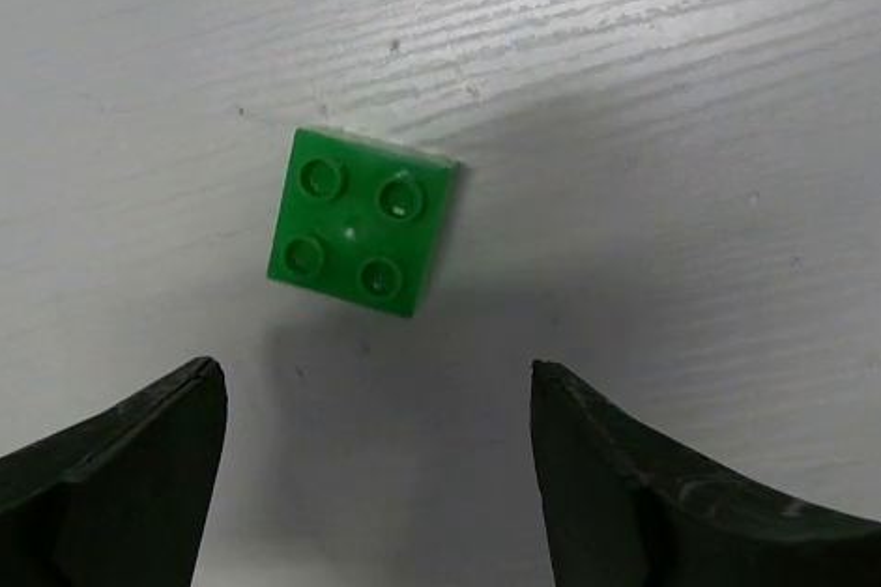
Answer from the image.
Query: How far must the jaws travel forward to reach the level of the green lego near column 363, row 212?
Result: approximately 2.2 centimeters
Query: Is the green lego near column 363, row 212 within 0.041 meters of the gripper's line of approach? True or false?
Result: true
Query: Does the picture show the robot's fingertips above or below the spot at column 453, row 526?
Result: above
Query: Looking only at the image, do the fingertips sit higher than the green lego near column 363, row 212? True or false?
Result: false
